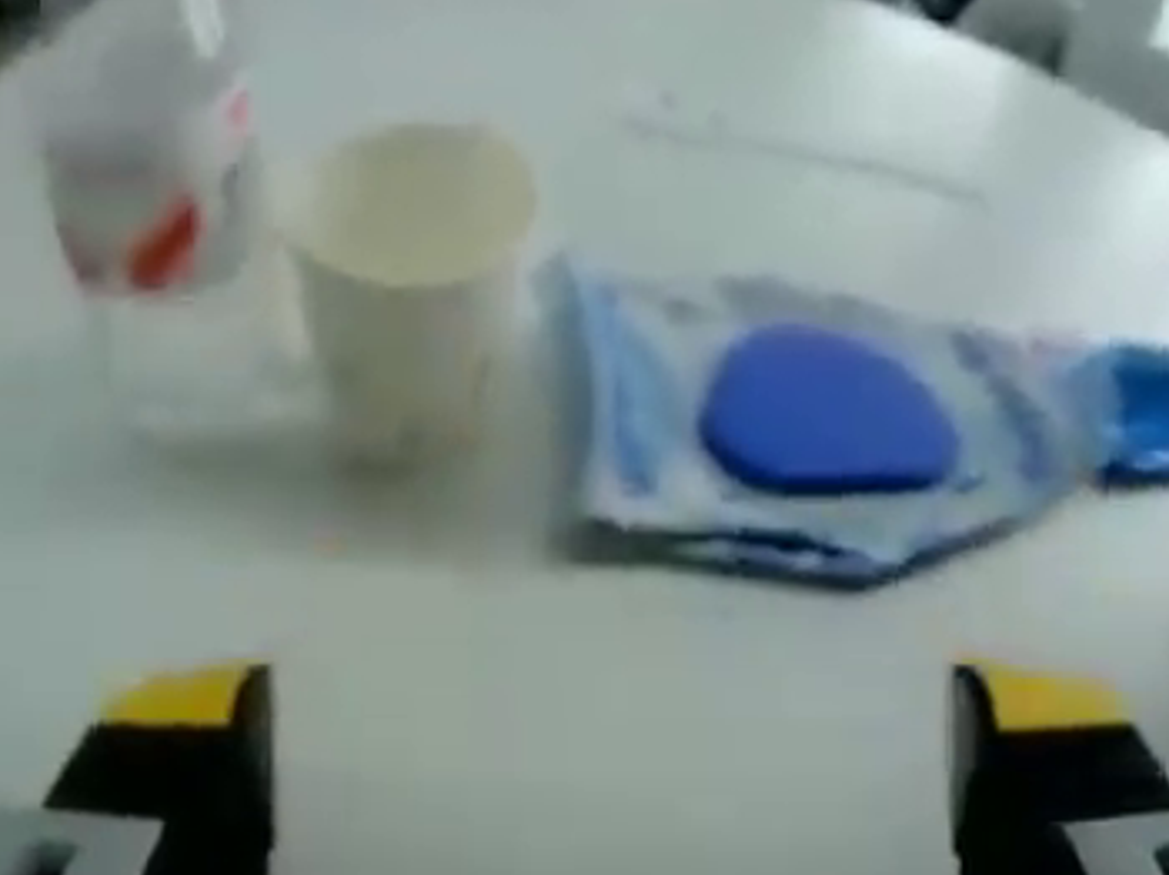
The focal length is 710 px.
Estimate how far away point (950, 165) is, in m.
0.51
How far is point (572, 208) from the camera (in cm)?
32.9
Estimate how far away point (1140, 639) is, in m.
0.22
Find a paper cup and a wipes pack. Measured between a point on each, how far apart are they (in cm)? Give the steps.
Paper cup: pixel (405, 282), depth ≈ 16.2 cm
Wipes pack: pixel (829, 415), depth ≈ 25.0 cm
Gap in the image plane ≈ 13.4 cm
Depth gap = 25.0 − 16.2 = 8.8 cm
Straight-line distance = √(gap in the image plane² + depth gap²) = √(13.4² + 8.8²) = 16.0 cm
